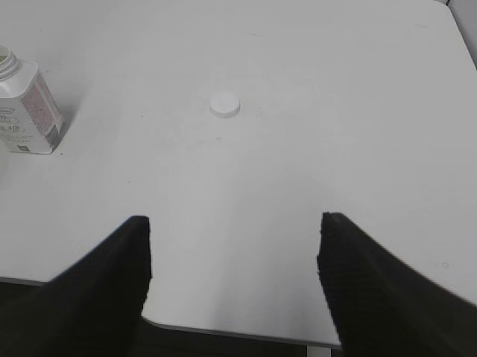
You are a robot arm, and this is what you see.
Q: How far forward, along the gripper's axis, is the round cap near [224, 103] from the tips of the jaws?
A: approximately 383 millimetres
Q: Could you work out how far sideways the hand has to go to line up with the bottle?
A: left by 213 millimetres
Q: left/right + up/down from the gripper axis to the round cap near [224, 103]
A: left by 9 millimetres / down by 55 millimetres
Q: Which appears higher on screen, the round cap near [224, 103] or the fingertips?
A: the round cap near [224, 103]
